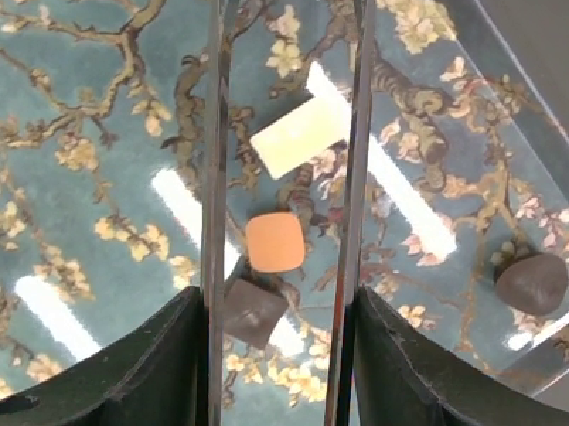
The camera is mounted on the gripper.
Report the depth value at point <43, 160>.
About 250 millimetres.
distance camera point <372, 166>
Close to 255 millimetres.
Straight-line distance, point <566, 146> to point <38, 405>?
243 millimetres
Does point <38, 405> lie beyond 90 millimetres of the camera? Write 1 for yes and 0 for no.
0
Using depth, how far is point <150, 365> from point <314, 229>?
My estimate is 176 millimetres.
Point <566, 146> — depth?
Roughly 247 millimetres.
